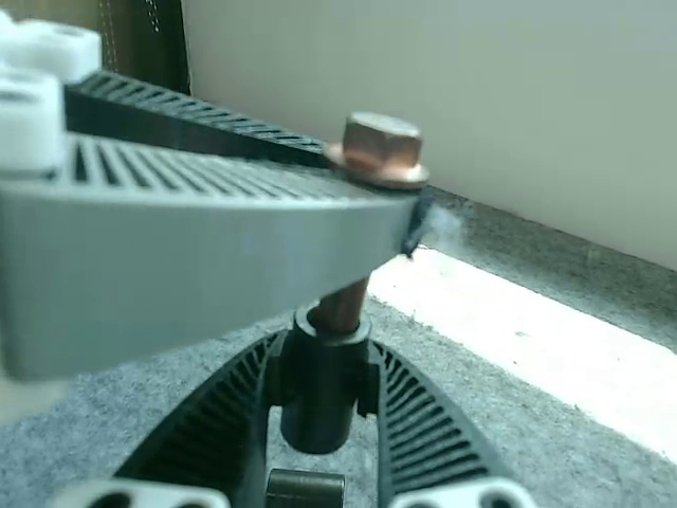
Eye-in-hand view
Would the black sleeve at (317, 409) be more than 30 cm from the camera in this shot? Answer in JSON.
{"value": false}

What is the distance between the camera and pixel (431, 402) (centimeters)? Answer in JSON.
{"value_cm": 9.8}

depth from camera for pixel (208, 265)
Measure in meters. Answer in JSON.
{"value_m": 0.061}

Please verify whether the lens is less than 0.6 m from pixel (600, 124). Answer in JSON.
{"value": true}

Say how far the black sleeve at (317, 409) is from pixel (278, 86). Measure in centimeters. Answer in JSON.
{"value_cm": 57.6}

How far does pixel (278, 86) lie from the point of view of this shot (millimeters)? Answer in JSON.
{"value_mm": 627}

